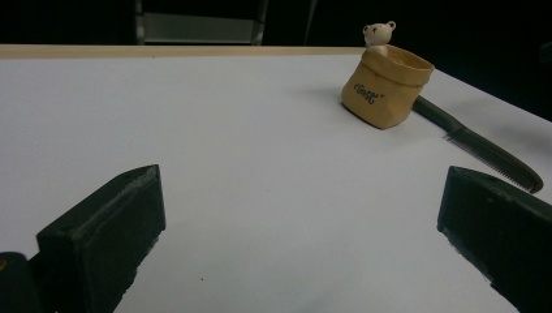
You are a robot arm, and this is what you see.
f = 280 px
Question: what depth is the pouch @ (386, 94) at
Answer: Roughly 310 mm

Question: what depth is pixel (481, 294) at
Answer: Roughly 184 mm

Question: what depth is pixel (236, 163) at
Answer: Roughly 230 mm

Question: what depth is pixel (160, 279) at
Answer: Roughly 146 mm

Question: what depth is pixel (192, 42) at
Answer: Roughly 1684 mm

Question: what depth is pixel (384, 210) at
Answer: Roughly 227 mm

